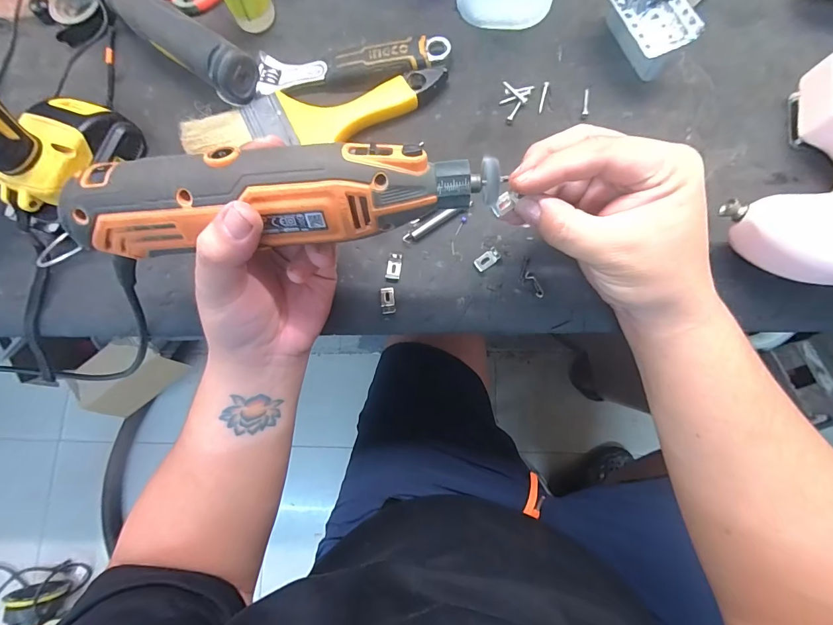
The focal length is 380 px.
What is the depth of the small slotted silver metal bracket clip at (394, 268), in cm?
30.5
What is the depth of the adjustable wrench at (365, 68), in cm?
33.1
